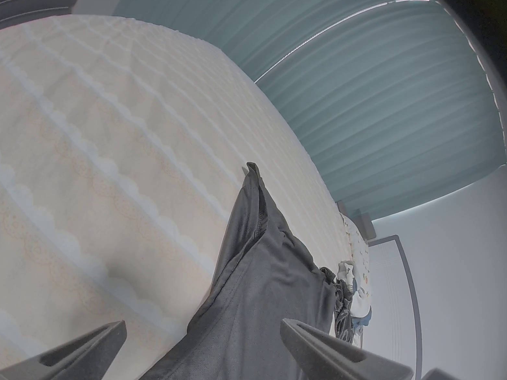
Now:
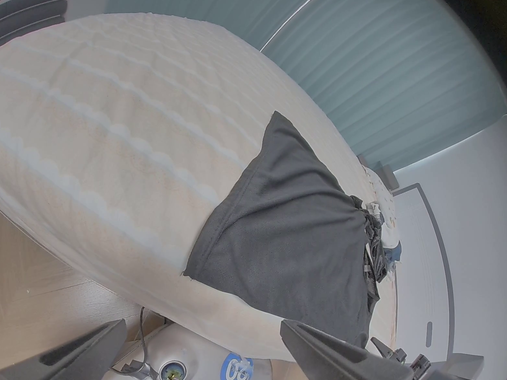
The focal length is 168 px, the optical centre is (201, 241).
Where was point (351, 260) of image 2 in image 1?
hidden
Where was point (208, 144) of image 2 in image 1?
[55, 254]
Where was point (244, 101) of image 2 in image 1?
[184, 145]
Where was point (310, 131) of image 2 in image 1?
[286, 183]
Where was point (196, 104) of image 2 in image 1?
[72, 162]
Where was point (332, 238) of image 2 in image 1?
[278, 350]
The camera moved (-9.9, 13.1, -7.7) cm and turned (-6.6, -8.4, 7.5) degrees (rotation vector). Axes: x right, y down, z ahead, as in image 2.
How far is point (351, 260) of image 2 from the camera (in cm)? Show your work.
In image 1: hidden, so can't triangulate
Estimated depth ≈ 32.6 cm
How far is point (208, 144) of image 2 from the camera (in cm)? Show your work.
In image 1: (55, 254)
Lens distortion: too large to triangulate
Estimated depth ≈ 19.2 cm
